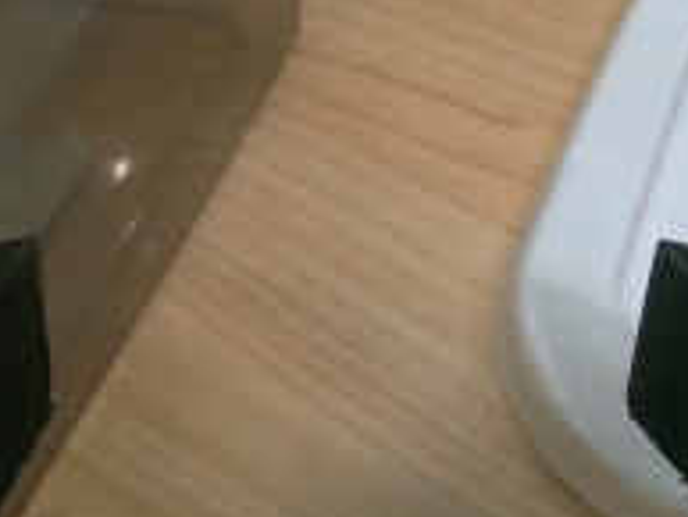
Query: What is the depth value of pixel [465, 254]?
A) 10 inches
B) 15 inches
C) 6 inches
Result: C) 6 inches
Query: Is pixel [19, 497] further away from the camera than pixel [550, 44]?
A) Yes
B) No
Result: B) No
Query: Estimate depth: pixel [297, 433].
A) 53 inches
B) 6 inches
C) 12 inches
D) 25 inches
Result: B) 6 inches
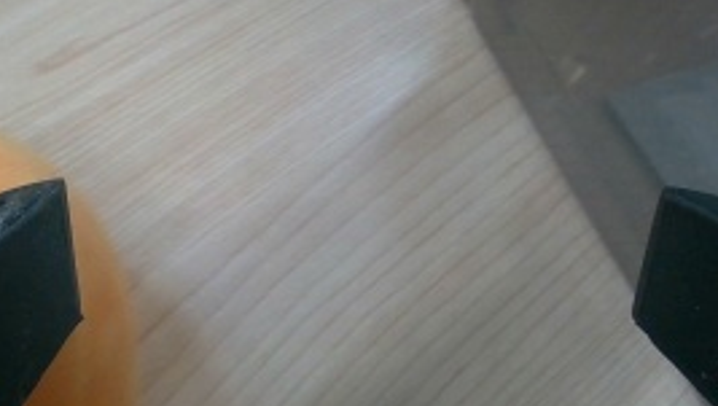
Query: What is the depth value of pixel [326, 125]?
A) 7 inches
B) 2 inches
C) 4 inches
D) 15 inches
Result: A) 7 inches
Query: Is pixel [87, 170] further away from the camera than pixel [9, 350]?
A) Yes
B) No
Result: A) Yes
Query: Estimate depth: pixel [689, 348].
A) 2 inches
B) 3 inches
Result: B) 3 inches
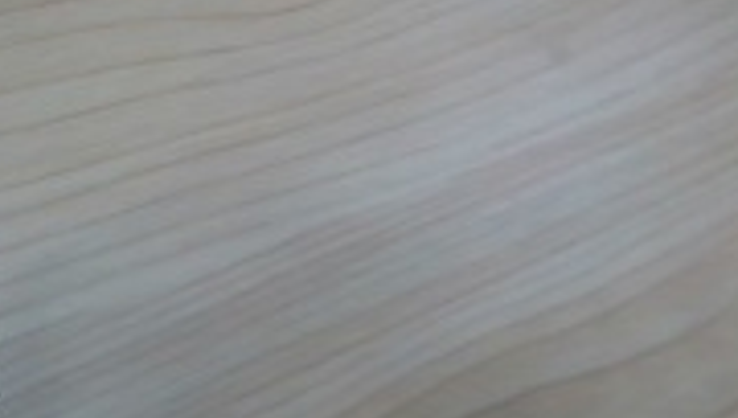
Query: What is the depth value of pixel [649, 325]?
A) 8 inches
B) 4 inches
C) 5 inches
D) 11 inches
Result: C) 5 inches
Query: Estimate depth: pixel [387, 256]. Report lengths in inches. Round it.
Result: 5 inches
